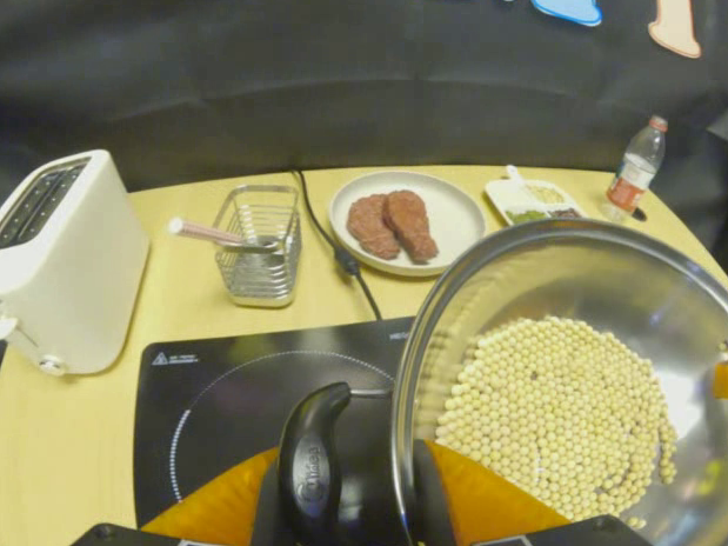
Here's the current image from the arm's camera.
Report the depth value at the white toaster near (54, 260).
~23.1cm
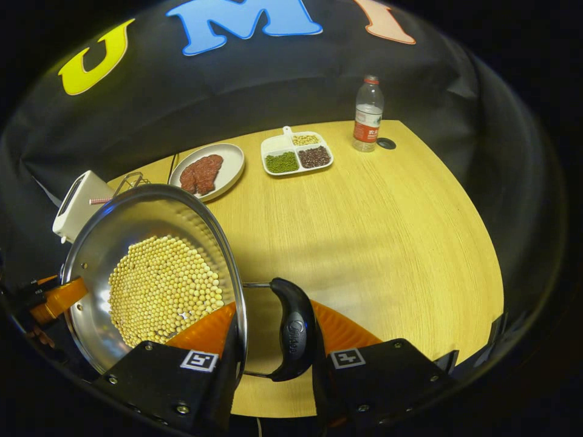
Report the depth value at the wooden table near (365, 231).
~32.9cm
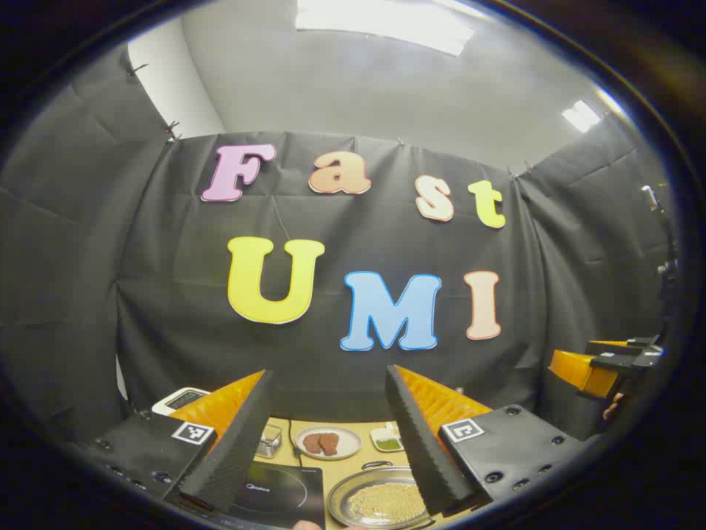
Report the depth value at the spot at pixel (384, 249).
~89.3cm
